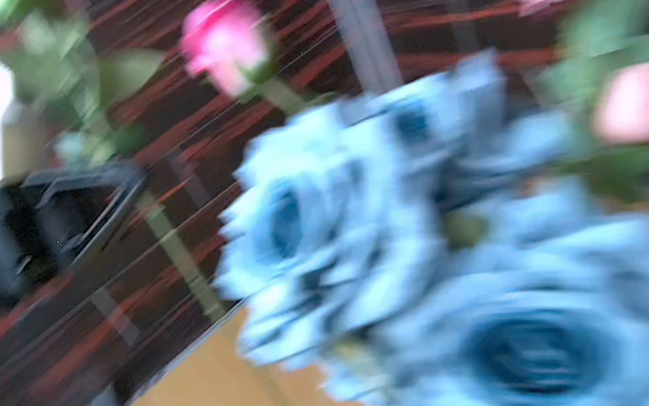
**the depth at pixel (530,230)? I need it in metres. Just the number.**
0.133

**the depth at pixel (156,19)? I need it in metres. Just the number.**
0.729

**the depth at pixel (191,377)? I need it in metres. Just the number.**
0.719

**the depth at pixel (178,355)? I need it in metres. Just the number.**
0.851

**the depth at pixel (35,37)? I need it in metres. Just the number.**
0.296

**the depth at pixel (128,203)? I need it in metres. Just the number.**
0.316

